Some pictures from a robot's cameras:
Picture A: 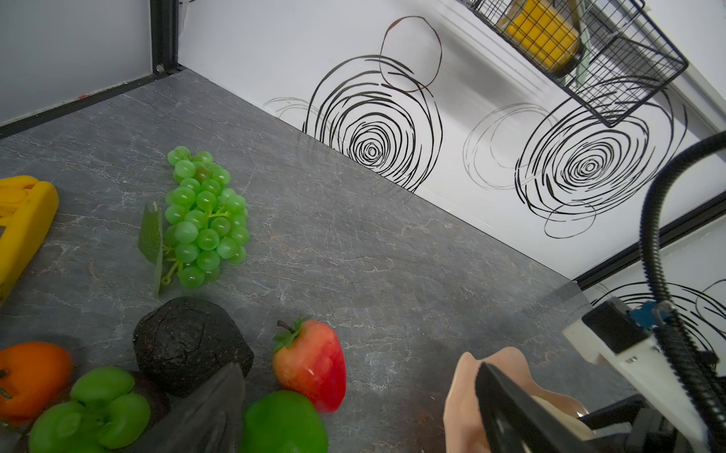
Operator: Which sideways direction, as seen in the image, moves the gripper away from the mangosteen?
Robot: right
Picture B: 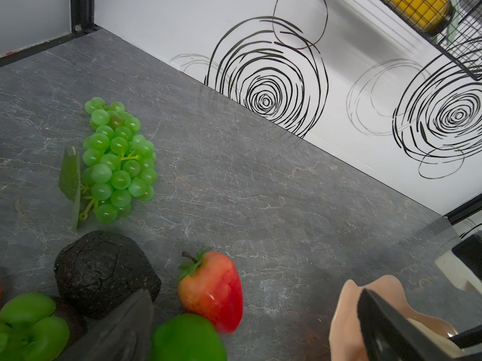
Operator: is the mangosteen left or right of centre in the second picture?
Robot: left
